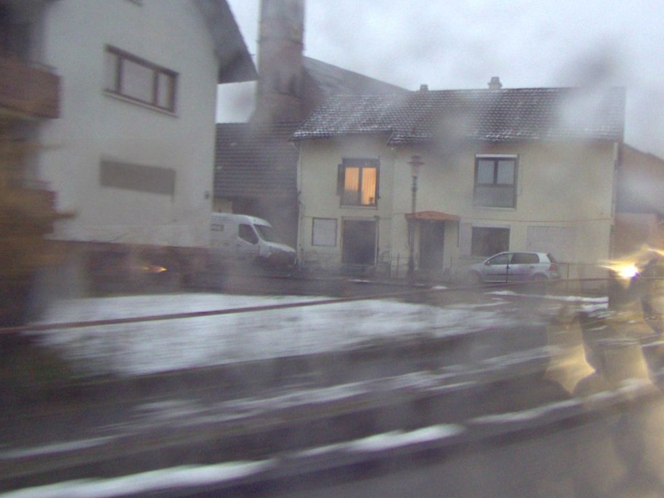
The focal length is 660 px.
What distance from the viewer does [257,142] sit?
1390 inches

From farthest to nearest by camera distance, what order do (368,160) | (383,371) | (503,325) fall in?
(368,160), (503,325), (383,371)

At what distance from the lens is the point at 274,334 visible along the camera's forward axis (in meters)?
7.71

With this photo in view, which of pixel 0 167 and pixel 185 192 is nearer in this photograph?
pixel 0 167

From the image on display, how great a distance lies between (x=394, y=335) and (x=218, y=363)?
2.41 metres

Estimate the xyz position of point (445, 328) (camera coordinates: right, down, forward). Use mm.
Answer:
(1529, 1007, 8670)

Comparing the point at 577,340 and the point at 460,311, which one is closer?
the point at 577,340

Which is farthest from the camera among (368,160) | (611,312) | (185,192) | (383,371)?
(368,160)

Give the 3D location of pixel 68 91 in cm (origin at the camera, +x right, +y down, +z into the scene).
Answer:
(-666, -384, 1738)

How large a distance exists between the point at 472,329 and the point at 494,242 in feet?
65.5

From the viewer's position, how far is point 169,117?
67.4ft

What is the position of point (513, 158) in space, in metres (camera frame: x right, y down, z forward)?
(7.76, -3.70, 27.79)

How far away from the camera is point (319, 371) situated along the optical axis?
6.92 metres

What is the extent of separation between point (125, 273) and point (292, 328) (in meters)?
8.84

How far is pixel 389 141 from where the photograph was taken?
30726 mm

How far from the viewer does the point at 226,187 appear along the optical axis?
32.9 metres

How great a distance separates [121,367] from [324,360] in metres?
2.14

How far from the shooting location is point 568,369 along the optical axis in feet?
24.5

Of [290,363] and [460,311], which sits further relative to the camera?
[460,311]

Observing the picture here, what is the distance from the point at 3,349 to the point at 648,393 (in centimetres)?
704

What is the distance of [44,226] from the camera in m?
5.99

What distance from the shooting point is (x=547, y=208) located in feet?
89.3

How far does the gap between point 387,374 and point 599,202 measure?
2273 cm
